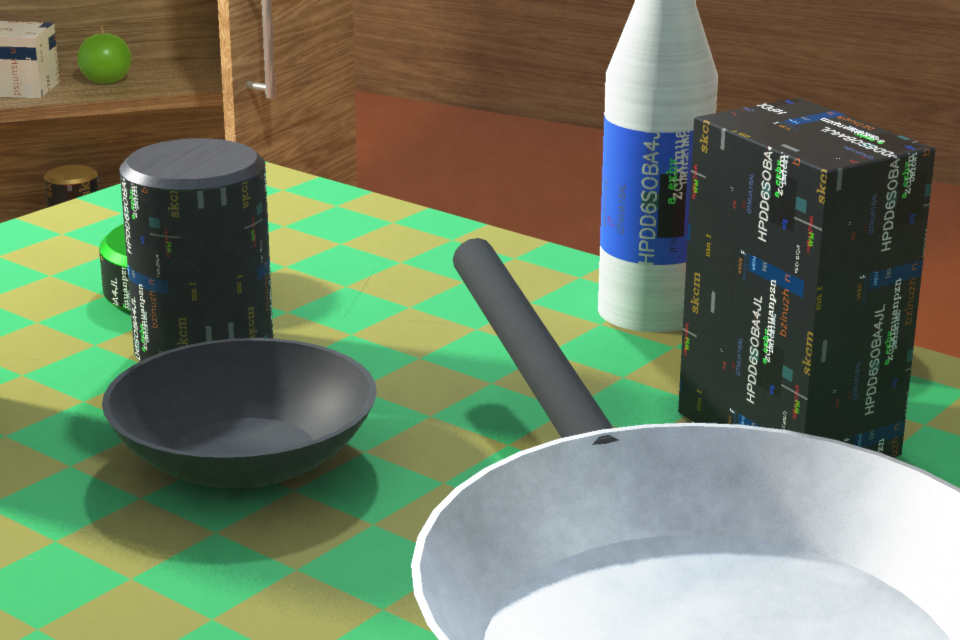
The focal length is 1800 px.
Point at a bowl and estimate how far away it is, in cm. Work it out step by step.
Pixel: (240, 409)
Opposite edges: (103, 413), (368, 413)
Span in pixels = 368 - 103 = 265 px
Real span ~ 12.1 cm
Distance = focal length * real span / span in pixels = 1800 * 12.1 / 265 = 82.2 cm
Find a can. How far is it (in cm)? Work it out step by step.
Pixel: (196, 244)
Opposite edges: (190, 139), (206, 341)
Span in pixels = sqrt((206 - 190)**2 + (341 - 139)**2) = 203 px
Real span ~ 10.7 cm
Distance = focal length * real span / span in pixels = 1800 * 10.7 / 203 = 94.9 cm
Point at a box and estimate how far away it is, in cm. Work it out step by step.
Pixel: (803, 273)
Opposite edges: (686, 259), (920, 285)
Span in pixels = sqrt((920 - 686)**2 + (285 - 259)**2) = 235 px
Real span ~ 11.1 cm
Distance = focal length * real span / span in pixels = 1800 * 11.1 / 235 = 85.0 cm
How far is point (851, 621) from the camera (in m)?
0.721
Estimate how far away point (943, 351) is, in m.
2.667
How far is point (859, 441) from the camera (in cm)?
83.9
